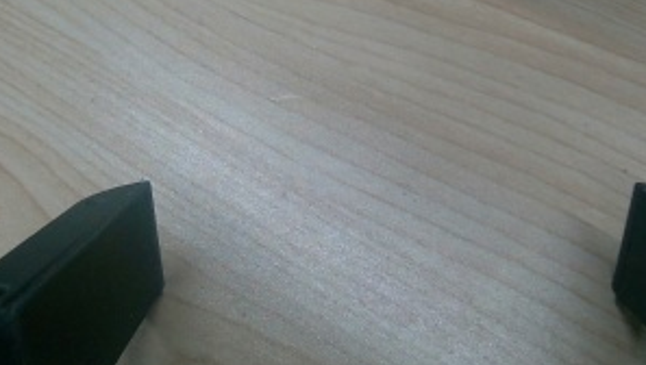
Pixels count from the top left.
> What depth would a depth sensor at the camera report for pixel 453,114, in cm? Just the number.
10.3
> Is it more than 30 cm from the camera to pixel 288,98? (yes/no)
no
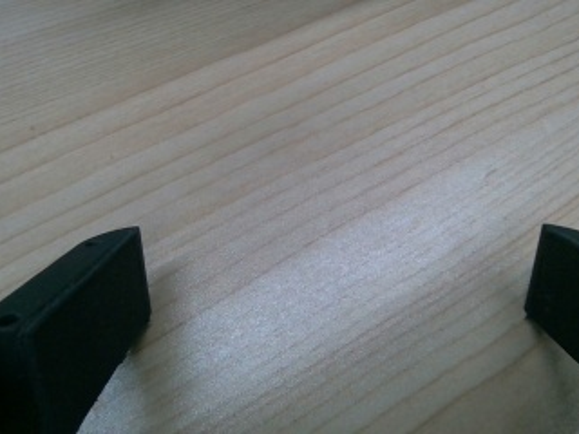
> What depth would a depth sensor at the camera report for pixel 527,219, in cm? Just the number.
10.7
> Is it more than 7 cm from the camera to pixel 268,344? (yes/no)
yes
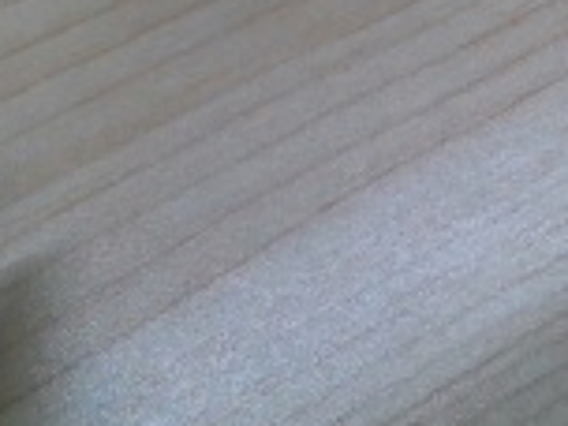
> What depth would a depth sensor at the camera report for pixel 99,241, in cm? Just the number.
12.8
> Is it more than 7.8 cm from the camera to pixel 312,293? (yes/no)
yes
